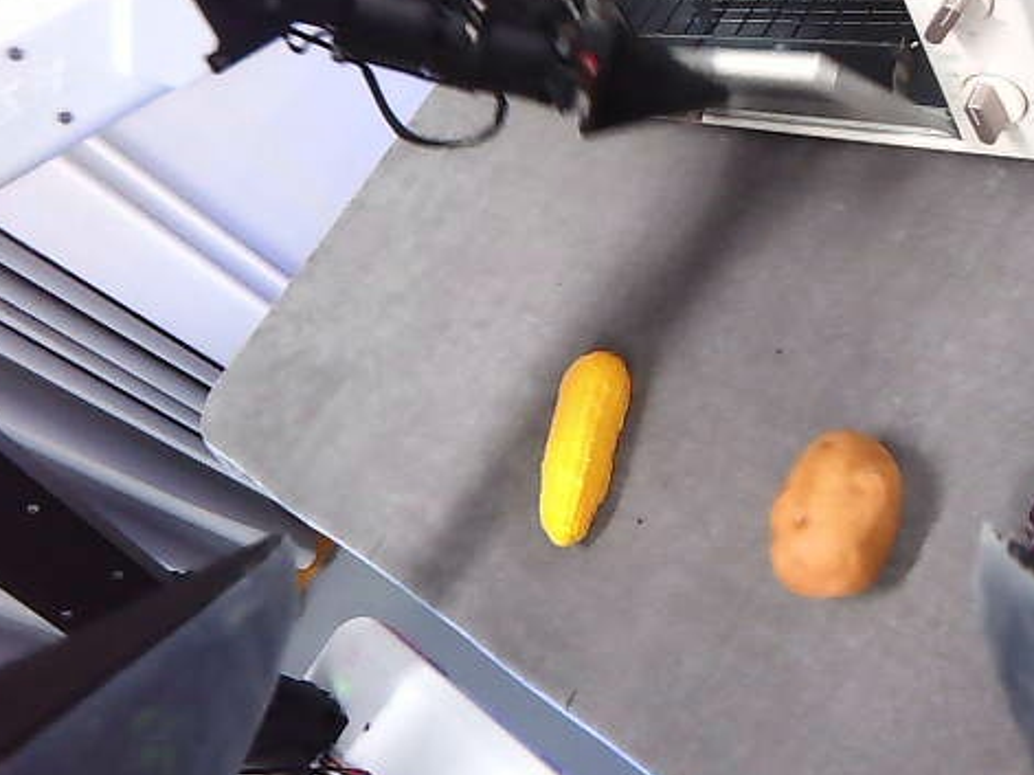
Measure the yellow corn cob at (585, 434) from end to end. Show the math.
True size ≈ 13.1 cm
Edge pixels: (561, 546), (603, 353)
Size in pixels = √((603 - 561)² + (546 - 353)²) = 198 px
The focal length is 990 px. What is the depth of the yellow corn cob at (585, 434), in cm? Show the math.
Depth = focal length · true size / size in pixels = 990 · 13.1 / 198 = 65.5 cm
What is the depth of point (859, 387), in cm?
58.9
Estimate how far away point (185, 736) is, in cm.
9.8
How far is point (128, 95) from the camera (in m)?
0.406
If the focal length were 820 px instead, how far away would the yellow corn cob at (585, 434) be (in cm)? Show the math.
Depth = focal length · true size / size in pixels = 820 · 13.1 / 198 = 54.3 cm
